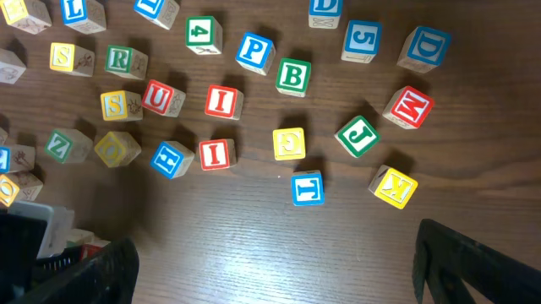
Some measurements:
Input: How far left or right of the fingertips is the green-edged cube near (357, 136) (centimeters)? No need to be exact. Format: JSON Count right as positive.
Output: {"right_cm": 8}
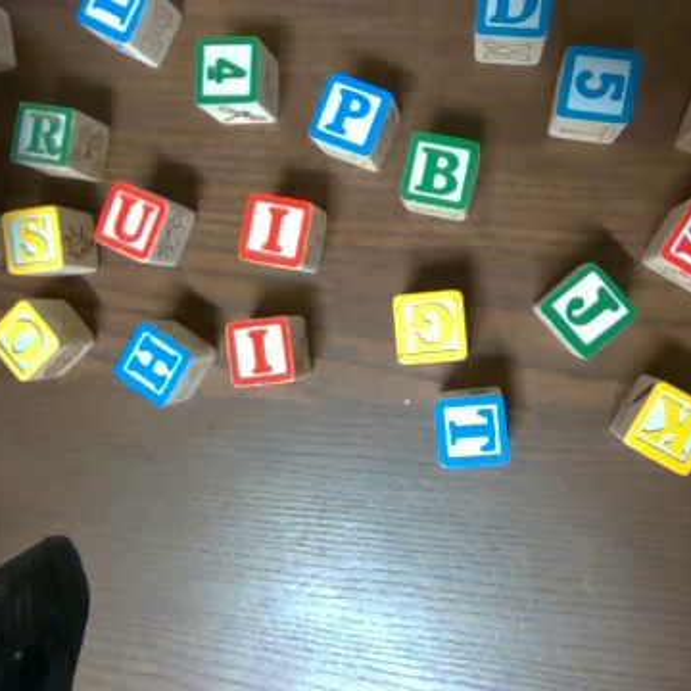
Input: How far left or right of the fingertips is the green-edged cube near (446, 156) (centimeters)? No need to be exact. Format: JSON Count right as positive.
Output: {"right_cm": 3}
